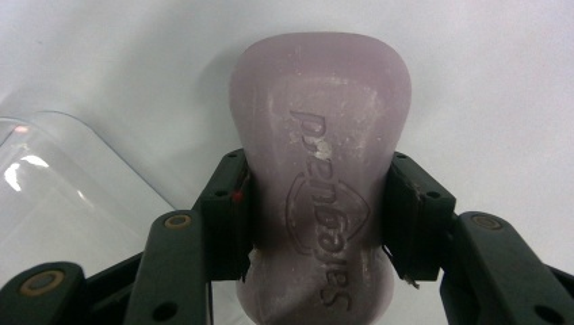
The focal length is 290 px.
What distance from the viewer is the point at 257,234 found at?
0.082m

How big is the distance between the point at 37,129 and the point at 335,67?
12.2cm

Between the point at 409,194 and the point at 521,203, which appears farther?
the point at 521,203

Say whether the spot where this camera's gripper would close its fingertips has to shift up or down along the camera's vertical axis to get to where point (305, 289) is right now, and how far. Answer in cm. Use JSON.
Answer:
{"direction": "down", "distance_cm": 2.4}

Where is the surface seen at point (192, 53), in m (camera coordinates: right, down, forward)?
(-0.035, -0.041, 0.110)

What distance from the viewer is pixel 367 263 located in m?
0.074

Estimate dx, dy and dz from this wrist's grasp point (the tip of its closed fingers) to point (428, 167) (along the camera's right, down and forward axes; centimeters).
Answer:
(4.9, -0.6, 0.8)

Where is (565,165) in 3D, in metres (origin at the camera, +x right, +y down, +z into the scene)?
(0.115, 0.001, 0.121)

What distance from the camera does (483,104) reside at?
0.114 metres

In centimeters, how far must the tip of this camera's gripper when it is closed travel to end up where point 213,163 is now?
4.1

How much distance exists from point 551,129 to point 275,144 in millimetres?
119

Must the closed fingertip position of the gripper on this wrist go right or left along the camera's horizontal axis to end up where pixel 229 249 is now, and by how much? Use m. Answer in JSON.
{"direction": "left", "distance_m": 0.024}

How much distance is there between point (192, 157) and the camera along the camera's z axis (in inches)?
4.72

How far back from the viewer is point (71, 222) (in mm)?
127

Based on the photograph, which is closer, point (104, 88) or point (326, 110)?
point (326, 110)

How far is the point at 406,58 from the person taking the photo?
110 mm

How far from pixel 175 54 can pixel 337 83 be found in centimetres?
7.2

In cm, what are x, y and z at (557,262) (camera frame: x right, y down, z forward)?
(12.2, 4.5, 13.2)

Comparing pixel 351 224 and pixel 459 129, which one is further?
pixel 459 129

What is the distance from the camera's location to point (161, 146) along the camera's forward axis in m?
0.119

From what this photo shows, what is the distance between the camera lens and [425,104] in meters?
0.115

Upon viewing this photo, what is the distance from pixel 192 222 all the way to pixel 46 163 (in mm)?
95

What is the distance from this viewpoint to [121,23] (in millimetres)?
107

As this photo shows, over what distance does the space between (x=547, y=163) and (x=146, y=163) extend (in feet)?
0.542

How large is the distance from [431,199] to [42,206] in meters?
0.150
